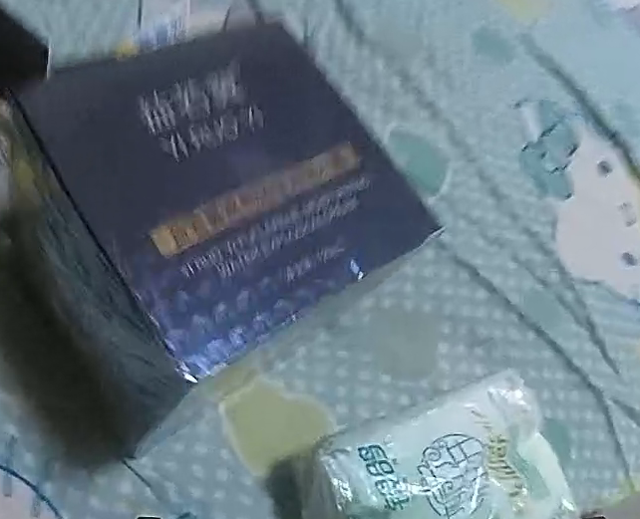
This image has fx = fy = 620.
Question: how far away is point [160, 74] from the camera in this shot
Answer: I'd estimate 12.9 cm.

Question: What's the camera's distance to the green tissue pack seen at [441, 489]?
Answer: The green tissue pack seen at [441, 489] sits about 15.1 cm away.

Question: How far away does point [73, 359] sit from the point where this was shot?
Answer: Estimated at 15.3 cm.

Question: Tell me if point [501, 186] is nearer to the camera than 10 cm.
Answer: no

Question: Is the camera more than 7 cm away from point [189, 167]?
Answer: yes

